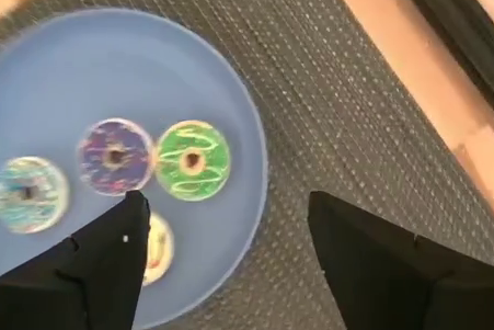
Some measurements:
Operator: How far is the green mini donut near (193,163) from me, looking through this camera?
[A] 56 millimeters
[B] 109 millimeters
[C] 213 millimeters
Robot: [C]
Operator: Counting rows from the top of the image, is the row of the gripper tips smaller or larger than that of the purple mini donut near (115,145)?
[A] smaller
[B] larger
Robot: [B]
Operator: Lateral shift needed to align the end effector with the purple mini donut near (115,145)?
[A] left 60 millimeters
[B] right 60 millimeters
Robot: [A]
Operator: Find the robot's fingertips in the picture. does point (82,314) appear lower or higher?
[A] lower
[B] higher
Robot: [A]
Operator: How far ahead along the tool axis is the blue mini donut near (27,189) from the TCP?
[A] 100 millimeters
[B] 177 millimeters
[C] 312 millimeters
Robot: [A]
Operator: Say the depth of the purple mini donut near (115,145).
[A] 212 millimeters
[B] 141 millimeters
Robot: [A]
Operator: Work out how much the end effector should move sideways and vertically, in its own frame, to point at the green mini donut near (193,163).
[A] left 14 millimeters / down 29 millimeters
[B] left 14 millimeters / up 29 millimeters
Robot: [A]
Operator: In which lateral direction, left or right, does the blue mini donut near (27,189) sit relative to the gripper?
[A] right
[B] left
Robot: [B]
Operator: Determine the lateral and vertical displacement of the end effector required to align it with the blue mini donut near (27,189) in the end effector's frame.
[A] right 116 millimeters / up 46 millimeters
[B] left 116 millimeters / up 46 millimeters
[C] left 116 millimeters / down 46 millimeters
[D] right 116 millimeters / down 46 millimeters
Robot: [C]
